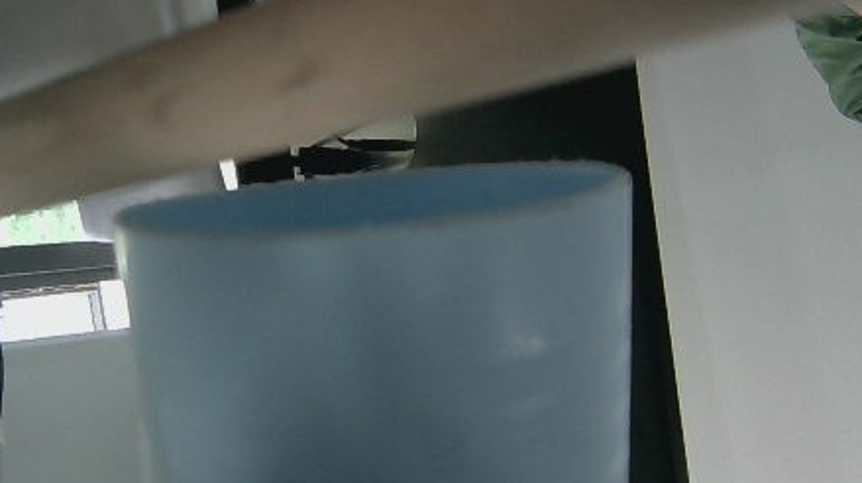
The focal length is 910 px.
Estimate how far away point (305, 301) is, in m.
0.100
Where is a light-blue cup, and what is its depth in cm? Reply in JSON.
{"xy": [385, 354], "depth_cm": 10.1}
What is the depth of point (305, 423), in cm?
10.3
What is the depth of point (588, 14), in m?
0.060
